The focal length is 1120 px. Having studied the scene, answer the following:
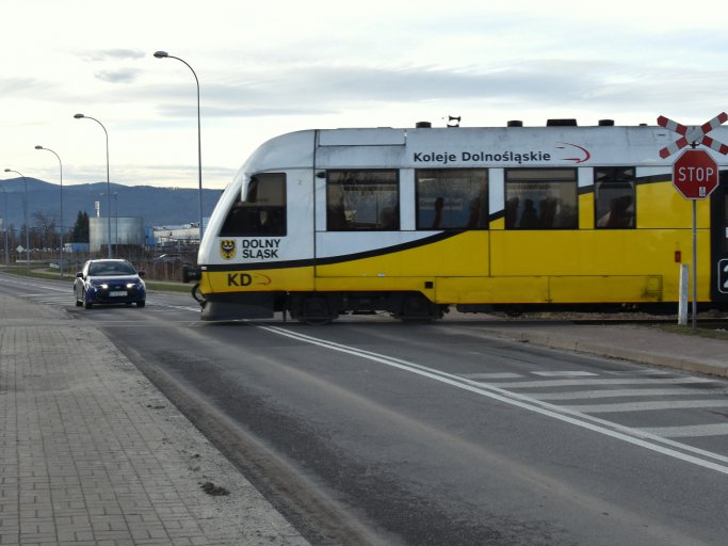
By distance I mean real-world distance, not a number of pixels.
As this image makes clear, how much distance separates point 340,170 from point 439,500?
15106 mm

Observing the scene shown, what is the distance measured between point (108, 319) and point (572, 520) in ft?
67.2

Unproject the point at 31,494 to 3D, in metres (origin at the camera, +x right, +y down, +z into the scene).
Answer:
(-2.23, 1.49, 7.40)

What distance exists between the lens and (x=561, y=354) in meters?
16.9

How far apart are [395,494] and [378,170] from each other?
49.0ft

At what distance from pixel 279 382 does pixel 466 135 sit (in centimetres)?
1007

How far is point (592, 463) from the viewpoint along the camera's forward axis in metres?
8.77

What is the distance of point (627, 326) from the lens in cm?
2039

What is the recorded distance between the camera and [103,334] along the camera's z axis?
20806mm

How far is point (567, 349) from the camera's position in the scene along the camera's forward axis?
17.5 meters

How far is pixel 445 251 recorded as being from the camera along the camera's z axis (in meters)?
22.1

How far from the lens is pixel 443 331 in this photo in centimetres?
2106

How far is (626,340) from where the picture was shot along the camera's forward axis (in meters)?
17.5

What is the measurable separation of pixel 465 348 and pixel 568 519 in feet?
35.0

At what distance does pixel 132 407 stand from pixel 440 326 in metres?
11.4

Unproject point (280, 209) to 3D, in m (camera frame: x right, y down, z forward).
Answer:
(-1.64, -1.25, 22.09)

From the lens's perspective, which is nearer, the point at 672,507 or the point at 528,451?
the point at 672,507

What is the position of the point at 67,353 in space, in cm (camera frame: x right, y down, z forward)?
(-461, 125, 1721)

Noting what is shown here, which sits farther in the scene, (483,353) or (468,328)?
(468,328)

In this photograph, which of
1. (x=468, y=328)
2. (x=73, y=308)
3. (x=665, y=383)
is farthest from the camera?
(x=73, y=308)

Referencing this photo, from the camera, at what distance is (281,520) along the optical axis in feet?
22.5

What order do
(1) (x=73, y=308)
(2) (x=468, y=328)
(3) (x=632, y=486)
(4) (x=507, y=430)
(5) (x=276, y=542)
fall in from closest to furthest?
(5) (x=276, y=542), (3) (x=632, y=486), (4) (x=507, y=430), (2) (x=468, y=328), (1) (x=73, y=308)

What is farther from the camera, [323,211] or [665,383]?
[323,211]
